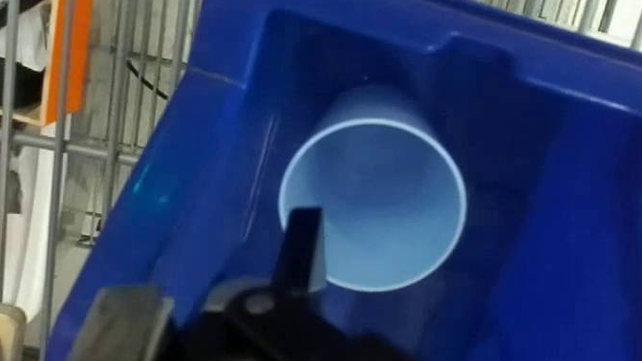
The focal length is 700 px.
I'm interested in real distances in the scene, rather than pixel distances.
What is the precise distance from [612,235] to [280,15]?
0.11m

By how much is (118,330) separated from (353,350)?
0.121ft

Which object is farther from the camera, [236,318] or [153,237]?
[153,237]

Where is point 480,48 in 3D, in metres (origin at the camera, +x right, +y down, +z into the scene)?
(0.042, -0.035, 0.179)

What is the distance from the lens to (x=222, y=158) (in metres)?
0.18

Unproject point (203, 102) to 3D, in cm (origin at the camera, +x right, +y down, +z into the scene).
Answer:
(-2.9, -2.0, 18.0)

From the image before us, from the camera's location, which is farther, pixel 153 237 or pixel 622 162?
pixel 622 162

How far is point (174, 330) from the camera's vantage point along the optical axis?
11.7 cm

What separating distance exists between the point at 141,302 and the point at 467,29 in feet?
0.35

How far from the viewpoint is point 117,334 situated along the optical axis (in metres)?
0.11

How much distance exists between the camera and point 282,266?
0.434 feet

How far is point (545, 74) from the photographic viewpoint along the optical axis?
0.586ft

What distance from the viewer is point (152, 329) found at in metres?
0.11

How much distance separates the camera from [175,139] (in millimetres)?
174

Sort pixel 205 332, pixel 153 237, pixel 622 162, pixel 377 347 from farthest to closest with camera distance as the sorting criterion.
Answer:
1. pixel 622 162
2. pixel 153 237
3. pixel 205 332
4. pixel 377 347

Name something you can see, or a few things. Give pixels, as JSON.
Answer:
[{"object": "deep-blue container", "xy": [583, 271]}, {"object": "light-blue cup", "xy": [392, 195]}]

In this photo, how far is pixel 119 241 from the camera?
15.8 cm

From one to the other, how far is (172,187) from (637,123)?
12.8 cm
